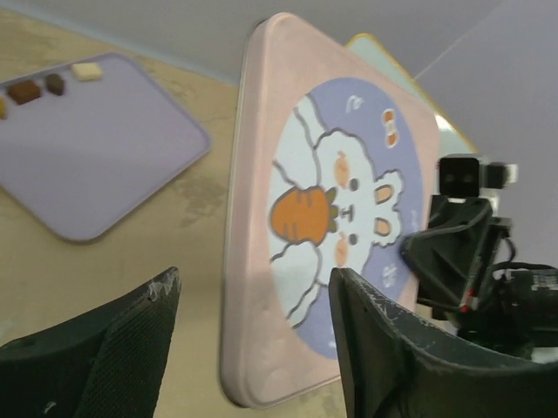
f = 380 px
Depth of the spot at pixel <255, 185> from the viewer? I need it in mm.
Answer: 155 mm.
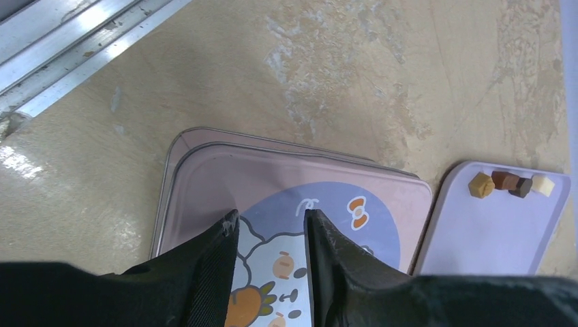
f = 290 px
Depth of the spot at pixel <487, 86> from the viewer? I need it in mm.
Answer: 306 mm.
